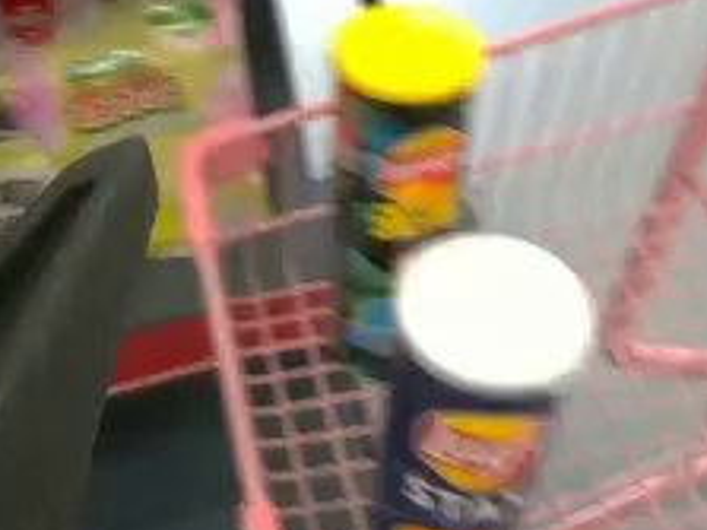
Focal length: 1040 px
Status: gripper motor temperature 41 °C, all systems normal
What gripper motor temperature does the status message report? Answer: 41 °C
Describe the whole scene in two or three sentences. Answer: Two tall snack canisters stand in a pink wire shopping cart, one with a white lid and one with a yellow lid. A dark gripper finger reaches in from the left, and colorful printed packaging or graphics appear in the upper left. The picture is somewhat blurry.
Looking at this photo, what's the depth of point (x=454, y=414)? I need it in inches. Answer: 13.3
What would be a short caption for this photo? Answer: Two canisters in a pink cart
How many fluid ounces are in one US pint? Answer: There are 16 US fluid ounces in one US pint.
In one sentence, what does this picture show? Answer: It shows a blurry close view of two cylindrical containers with plastic lids in a pink wire basket, with a dark gripper part at the left edge.
